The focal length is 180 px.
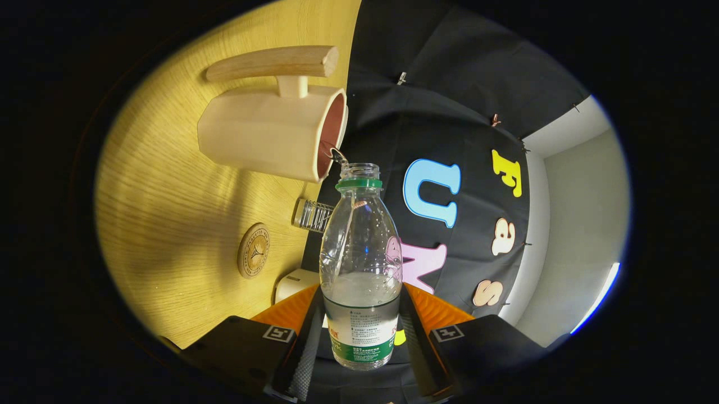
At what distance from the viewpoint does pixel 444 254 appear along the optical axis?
0.77 metres

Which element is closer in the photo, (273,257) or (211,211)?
(211,211)

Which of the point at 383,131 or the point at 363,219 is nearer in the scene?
the point at 363,219

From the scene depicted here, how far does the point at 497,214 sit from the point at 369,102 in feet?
3.33

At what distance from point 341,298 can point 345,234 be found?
49 mm

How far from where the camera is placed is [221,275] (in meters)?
0.17

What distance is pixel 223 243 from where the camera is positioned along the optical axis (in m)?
0.18

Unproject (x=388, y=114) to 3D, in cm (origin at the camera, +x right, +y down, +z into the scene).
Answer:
(12.9, -57.1, 83.8)

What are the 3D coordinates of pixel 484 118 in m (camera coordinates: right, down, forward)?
(0.861, -0.743, 0.948)

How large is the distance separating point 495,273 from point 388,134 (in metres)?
1.09

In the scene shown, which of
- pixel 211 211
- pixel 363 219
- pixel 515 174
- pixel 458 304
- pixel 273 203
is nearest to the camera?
pixel 363 219

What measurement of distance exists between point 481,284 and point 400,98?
1.29m

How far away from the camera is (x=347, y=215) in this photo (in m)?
0.11

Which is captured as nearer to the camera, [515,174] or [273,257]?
[273,257]

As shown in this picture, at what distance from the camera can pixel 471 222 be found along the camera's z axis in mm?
825

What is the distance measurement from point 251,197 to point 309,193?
11.04 inches

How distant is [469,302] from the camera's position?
2.563 feet

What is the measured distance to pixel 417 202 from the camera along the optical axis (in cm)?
77.7

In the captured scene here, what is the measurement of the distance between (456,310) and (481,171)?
106.1cm

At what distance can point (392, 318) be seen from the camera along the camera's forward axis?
0.363ft

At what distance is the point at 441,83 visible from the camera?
30.01 inches

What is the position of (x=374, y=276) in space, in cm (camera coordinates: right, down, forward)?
(0.7, 4.8, 10.6)

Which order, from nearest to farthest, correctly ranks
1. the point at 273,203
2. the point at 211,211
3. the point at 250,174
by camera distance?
the point at 211,211 < the point at 250,174 < the point at 273,203
